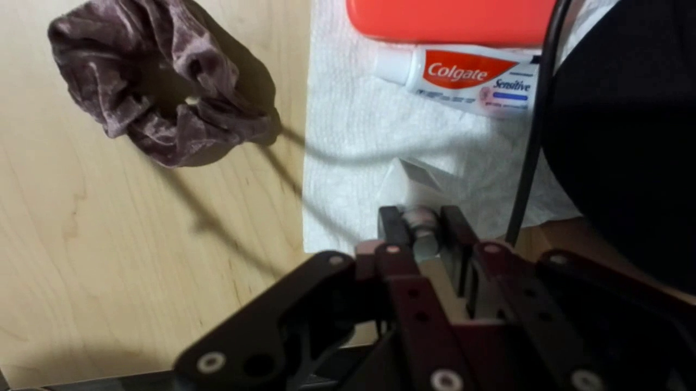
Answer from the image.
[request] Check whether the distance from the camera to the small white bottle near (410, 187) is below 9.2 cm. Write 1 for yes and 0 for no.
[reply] 0
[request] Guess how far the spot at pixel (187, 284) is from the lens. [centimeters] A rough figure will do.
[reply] Roughly 27 cm.
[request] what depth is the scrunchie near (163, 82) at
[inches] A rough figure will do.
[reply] Close to 9 in.
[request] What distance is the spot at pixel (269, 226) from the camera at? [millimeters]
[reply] 255 mm.
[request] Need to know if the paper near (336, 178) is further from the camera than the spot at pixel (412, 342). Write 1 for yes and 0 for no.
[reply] 1
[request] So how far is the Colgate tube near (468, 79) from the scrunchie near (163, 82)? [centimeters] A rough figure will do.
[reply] The distance is about 17 cm.
